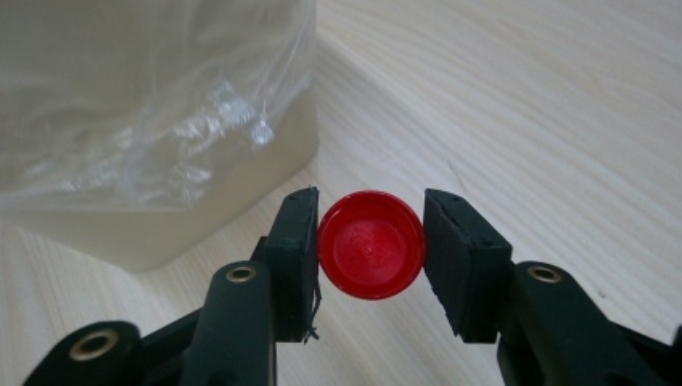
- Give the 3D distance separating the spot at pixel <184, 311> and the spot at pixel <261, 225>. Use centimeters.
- Approximately 6 centimeters
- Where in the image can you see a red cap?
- <370, 245>
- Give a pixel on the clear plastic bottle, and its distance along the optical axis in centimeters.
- Not in frame
